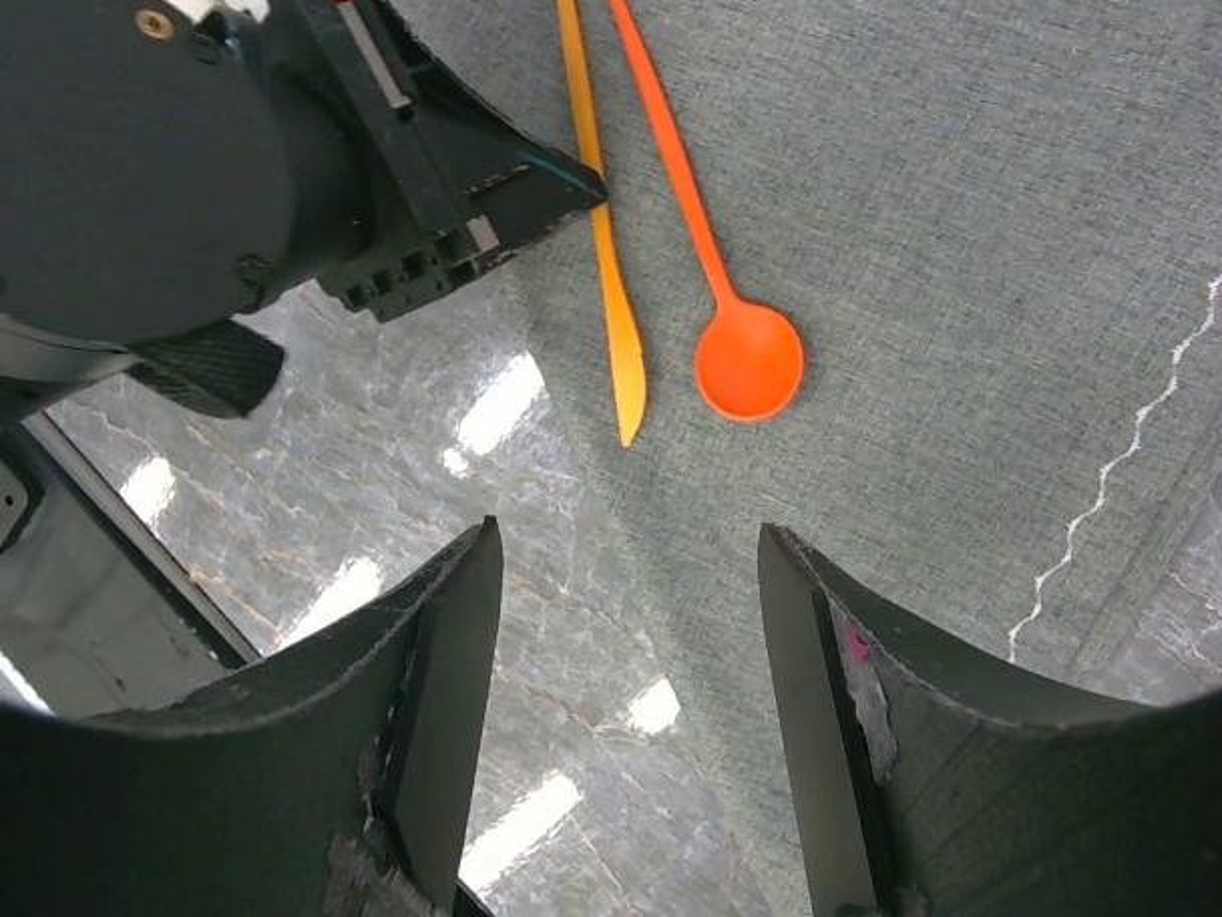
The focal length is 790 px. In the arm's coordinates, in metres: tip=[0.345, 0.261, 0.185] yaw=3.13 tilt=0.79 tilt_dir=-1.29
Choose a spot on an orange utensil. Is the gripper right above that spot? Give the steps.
Orange utensil: pixel (752, 348)
Going straight down, the gripper lands at: (751, 439)
Offset right in the picture ≈ 0.002 m
Offset up in the picture ≈ 0.036 m
Picture right, in the arm's axes = (cos(yaw), sin(yaw)) = (cos(3.13), sin(3.13)) = (-1.000, 0.012)
Picture up, in the arm's axes = (-sin(yaw), cos(yaw)) = (-0.012, -1.000)
Move = offset right × picture right + offset up × picture up = 0.002 × (-1.000, 0.012) + 0.036 × (-0.012, -1.000) = (-0.002, -0.036) m
Target = tip + move = (0.345, 0.261) + (-0.002, -0.036) = (0.343, 0.225) m
Distance to move = √((-0.002)² + (-0.036)²) = 0.036 m
Lined up (within 0.02 m)? 0.036 ≥ 0.02, so no
